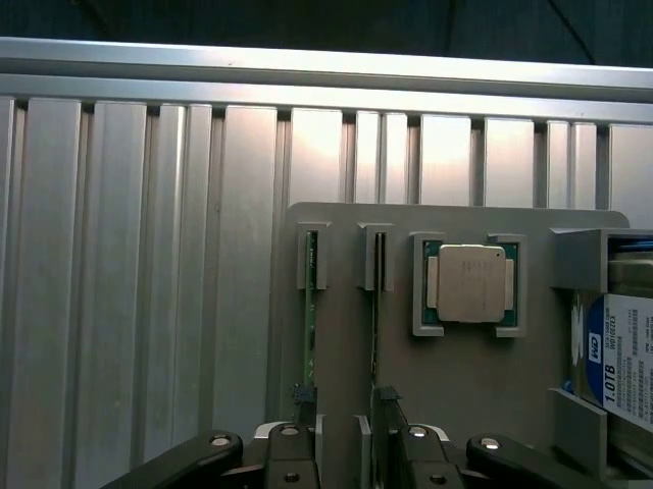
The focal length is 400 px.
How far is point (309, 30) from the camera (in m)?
1.112
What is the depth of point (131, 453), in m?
0.235
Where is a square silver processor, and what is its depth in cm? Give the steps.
Position in the image: (470, 287)
Edge pixels: (466, 246), (466, 322)
Size in the image = 322 - 246 = 76 px
Actual size ≈ 4.2 cm
Depth = focal length * actual size / size in the image = 400 * 4.2 / 76 = 22.1 cm
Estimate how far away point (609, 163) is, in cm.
24.9
